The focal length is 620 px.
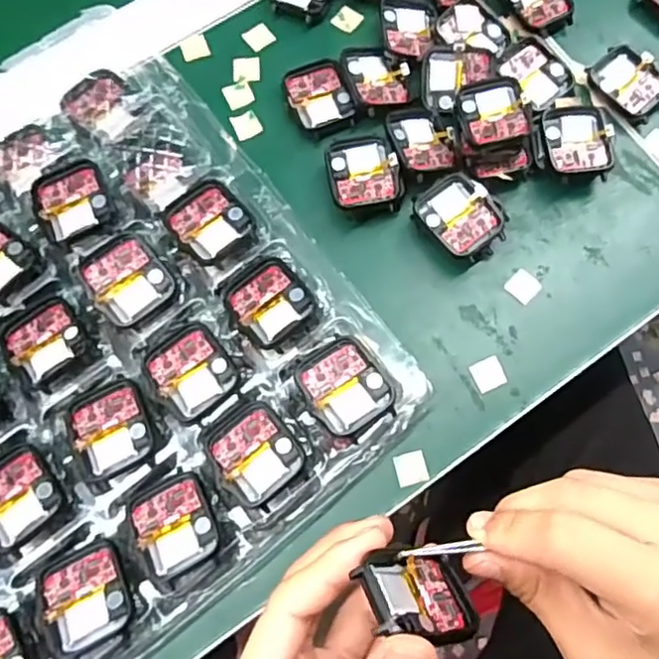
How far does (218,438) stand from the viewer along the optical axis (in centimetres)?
30.4

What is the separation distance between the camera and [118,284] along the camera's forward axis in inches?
12.91

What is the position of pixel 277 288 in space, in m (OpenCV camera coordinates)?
(-0.026, -0.021, 0.321)

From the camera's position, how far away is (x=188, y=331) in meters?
0.32

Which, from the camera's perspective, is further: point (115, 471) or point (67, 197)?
point (67, 197)

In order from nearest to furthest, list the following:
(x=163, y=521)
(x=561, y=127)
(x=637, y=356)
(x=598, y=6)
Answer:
1. (x=163, y=521)
2. (x=561, y=127)
3. (x=598, y=6)
4. (x=637, y=356)

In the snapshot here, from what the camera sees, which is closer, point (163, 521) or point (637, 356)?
point (163, 521)

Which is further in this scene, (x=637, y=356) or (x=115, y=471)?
(x=637, y=356)

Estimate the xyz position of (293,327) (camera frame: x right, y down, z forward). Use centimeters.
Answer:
(-1.7, -0.1, 31.0)

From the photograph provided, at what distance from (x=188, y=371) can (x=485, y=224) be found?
172mm

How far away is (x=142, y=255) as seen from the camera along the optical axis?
1.083ft

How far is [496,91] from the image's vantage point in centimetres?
33.6

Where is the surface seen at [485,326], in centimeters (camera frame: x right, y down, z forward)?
(8.6, -0.2, 33.1)

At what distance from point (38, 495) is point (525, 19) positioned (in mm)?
371

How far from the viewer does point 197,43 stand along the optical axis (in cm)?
38.5

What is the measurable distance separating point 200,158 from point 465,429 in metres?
0.21

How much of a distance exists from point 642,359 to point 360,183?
87.8 centimetres

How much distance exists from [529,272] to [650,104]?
0.13 meters

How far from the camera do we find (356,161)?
34.2cm

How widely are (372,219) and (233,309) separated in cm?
9.5

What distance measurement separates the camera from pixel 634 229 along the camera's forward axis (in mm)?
335

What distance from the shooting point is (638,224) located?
1.100 ft

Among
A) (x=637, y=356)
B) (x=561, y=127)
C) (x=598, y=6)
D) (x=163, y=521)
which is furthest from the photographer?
(x=637, y=356)
